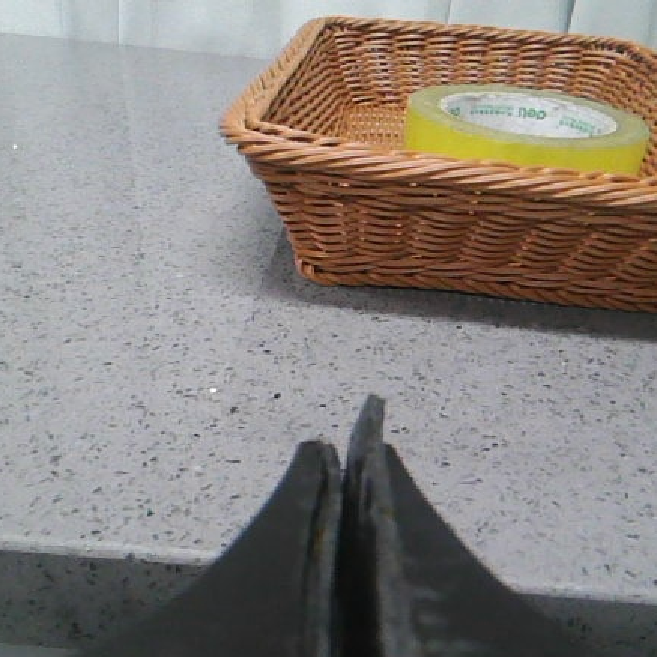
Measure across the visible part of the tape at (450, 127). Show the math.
Real size ≈ 10.3 cm
Edge pixels: (406, 113), (647, 140)
Size in the image = √((647 − 406)² + (140 − 113)²) = 243 px
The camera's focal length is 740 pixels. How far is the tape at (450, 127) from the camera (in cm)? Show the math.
Distance from the camera = focal length × real size ÷ size in the image = 740 × 10.3 ÷ 243 = 31.4 cm
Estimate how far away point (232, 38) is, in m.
0.724
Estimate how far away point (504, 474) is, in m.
0.219
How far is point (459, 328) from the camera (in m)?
0.292
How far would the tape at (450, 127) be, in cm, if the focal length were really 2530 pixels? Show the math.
Distance from the camera = focal length × real size ÷ size in the image = 2530 × 10.3 ÷ 243 = 107.2 cm
